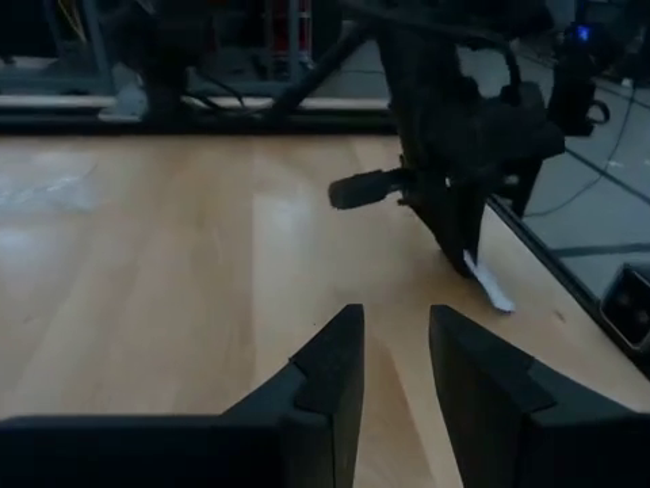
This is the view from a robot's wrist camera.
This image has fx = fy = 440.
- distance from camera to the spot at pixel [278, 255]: 36.6 centimetres
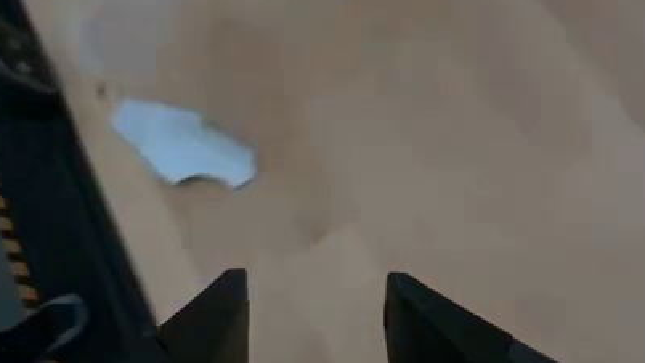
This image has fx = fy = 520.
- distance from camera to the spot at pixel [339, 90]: 28.2 centimetres
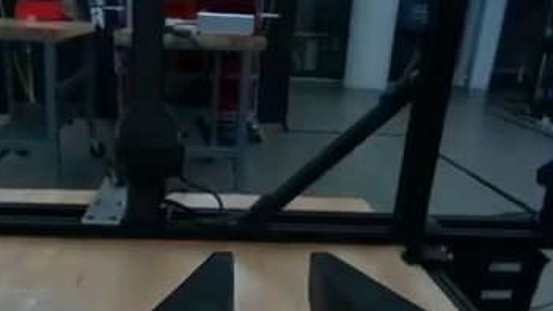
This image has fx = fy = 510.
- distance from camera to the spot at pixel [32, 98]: 353.0 centimetres
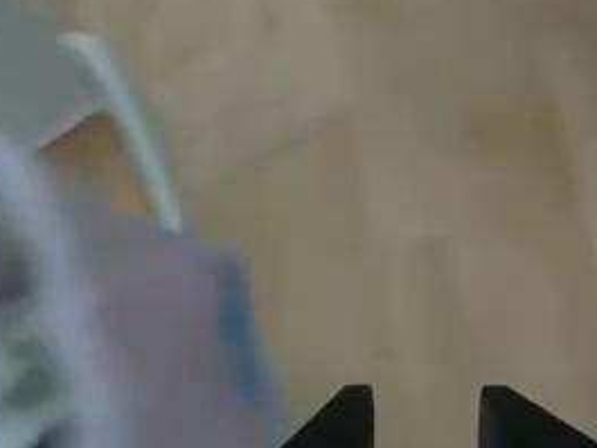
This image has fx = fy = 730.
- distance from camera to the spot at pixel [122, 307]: 17.2 centimetres
